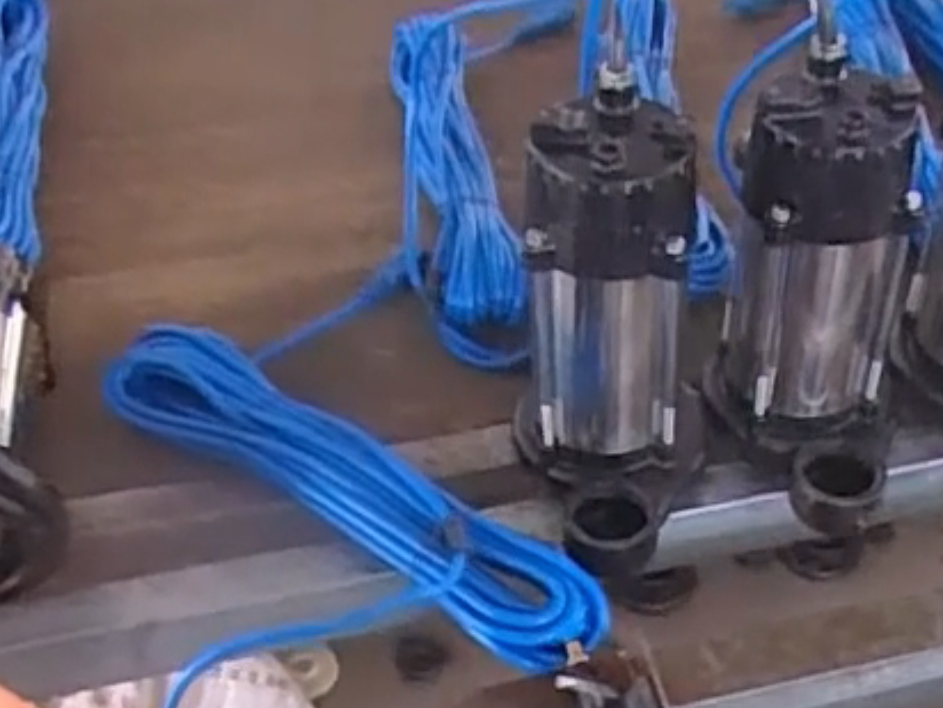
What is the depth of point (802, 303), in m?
0.686
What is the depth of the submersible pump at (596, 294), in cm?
71.7
